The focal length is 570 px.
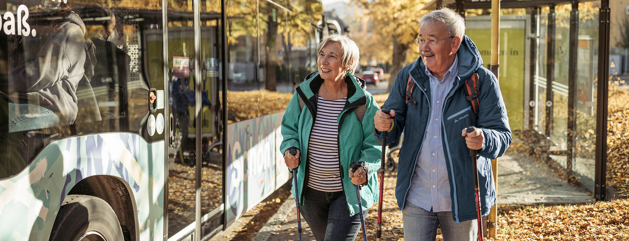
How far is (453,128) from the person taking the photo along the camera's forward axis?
10.00 ft

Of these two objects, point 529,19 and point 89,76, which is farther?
point 529,19

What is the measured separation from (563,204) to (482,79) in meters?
5.17

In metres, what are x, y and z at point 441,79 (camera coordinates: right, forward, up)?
(0.72, 3.21, 0.23)

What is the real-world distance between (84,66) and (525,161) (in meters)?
7.56

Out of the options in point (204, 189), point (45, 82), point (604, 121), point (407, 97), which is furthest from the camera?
point (604, 121)

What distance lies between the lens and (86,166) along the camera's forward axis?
311cm

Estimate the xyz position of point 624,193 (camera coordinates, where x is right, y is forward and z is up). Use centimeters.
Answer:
(417, 764, -98)

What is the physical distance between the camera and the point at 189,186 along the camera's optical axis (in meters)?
4.66

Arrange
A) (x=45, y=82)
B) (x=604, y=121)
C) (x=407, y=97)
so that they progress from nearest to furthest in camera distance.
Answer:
(x=45, y=82), (x=407, y=97), (x=604, y=121)

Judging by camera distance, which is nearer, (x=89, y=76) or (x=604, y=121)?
(x=89, y=76)

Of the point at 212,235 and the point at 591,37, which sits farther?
the point at 591,37

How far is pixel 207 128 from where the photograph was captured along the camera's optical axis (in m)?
4.99

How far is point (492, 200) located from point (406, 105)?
72cm

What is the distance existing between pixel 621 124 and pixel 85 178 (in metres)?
9.85

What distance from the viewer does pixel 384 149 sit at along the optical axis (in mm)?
3367

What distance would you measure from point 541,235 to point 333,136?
11.7 feet

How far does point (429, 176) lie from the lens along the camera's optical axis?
3162 millimetres

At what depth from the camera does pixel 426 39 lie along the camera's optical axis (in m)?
3.14

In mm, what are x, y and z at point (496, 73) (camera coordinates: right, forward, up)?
(1746, 5465, 449)

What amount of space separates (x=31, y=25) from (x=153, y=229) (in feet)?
6.07

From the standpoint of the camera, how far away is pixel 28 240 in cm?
267

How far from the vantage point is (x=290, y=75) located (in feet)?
27.3
